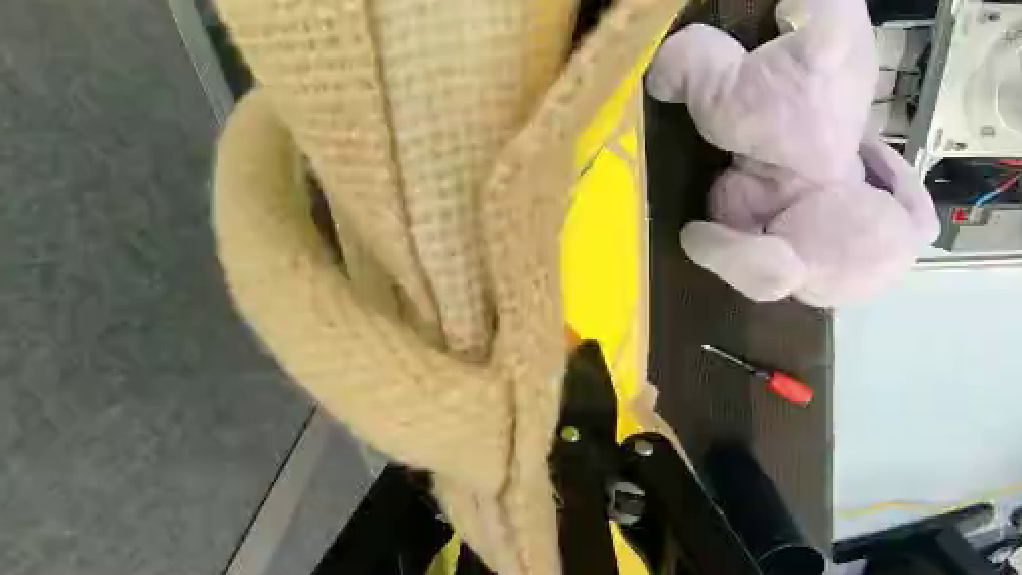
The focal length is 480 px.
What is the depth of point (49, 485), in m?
0.265
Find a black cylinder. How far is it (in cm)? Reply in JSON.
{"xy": [742, 491], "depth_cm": 61.8}
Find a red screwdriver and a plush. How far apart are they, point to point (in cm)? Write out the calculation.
Red screwdriver: at (787, 386), depth ≈ 65.0 cm
Plush: at (823, 214), depth ≈ 41.4 cm
Difference across the image ≈ 23.8 cm
Depth difference = 65.0 - 41.4 = 23.6 cm
Total distance = sqrt(difference across the image^2 + depth difference^2) = sqrt(23.8^2 + 23.6^2) = 33.5 cm
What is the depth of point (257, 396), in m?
0.459
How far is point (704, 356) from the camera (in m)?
0.647
